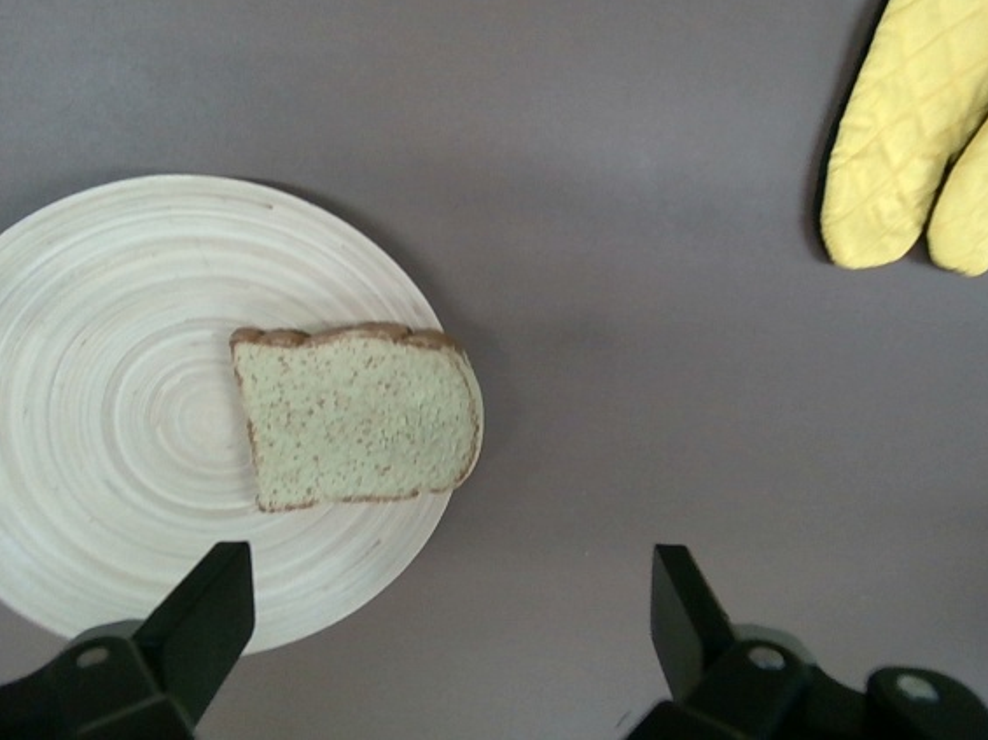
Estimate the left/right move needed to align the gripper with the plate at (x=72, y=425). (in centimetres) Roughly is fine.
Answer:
Left by 24 centimeters
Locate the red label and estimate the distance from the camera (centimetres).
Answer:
Red label not found
